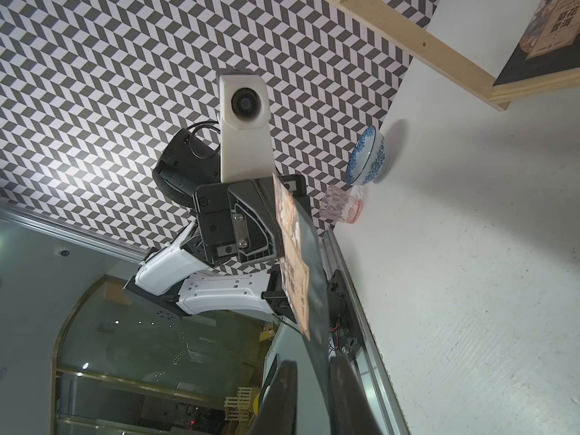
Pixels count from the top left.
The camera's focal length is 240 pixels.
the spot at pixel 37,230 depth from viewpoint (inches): 26.6
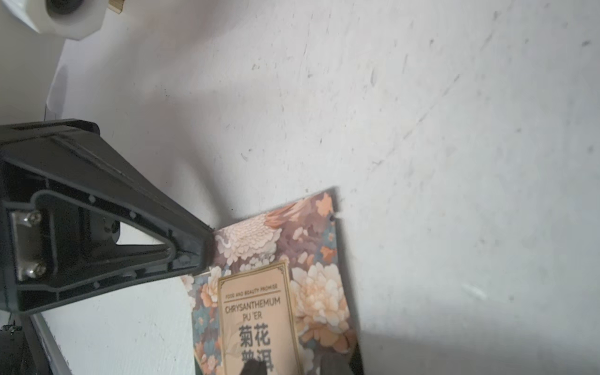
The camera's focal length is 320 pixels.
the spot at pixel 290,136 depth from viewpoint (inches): 4.7
